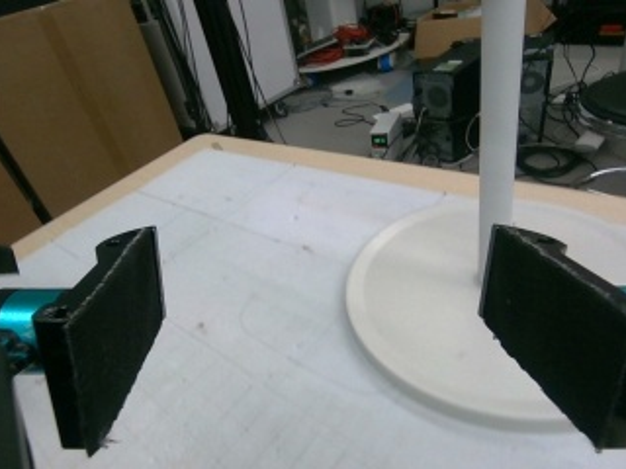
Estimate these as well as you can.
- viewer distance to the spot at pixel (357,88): 245 cm.
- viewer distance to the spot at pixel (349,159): 54 cm.
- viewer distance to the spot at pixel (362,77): 259 cm.
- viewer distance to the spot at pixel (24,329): 7 cm.
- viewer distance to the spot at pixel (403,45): 262 cm.
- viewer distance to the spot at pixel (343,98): 239 cm.
